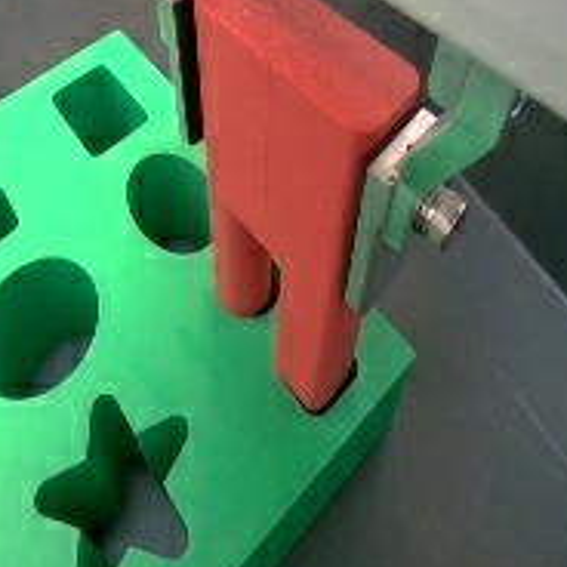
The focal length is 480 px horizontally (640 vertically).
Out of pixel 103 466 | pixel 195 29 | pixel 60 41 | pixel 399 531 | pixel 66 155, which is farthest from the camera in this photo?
pixel 60 41

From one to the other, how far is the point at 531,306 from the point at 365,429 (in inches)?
4.97

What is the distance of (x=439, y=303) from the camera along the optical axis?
0.26m

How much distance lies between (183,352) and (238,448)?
3.8cm

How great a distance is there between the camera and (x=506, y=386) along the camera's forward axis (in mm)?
241

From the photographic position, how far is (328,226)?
0.12 meters

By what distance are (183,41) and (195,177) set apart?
105 millimetres

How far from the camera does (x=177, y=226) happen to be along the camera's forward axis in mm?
270

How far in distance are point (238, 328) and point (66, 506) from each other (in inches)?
3.33

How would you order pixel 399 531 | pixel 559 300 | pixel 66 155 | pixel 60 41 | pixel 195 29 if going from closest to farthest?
pixel 195 29 < pixel 399 531 < pixel 66 155 < pixel 559 300 < pixel 60 41

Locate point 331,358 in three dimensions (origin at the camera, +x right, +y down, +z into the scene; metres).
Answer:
(0.016, 0.019, 0.160)

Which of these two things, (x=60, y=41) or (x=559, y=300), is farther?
(x=60, y=41)

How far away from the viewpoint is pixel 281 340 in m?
0.17

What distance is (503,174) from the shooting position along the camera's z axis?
278mm

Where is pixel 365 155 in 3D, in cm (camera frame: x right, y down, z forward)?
(1.8, -2.1, 10.8)

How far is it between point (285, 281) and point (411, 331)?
0.12m

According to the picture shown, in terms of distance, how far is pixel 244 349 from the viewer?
19.2cm

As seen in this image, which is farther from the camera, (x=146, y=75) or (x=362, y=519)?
(x=146, y=75)

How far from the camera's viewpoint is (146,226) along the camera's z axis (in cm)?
25.9

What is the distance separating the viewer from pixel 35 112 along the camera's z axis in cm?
25.5

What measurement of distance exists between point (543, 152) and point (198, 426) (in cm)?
20.6

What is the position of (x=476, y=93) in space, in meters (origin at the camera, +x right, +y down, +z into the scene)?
(0.035, -0.026, 0.090)

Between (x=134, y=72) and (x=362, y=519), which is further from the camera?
(x=134, y=72)
